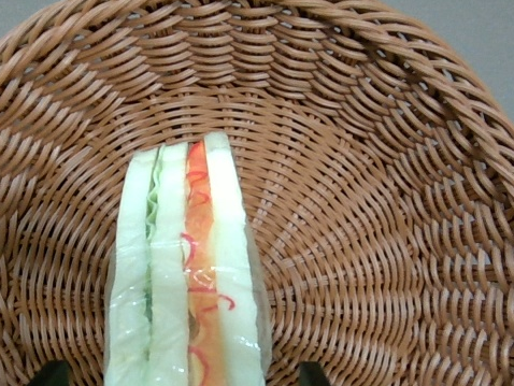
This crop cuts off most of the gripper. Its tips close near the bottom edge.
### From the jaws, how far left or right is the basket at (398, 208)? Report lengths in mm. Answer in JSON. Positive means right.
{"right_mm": 106}

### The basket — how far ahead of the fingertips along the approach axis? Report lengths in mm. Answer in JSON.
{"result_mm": 63}

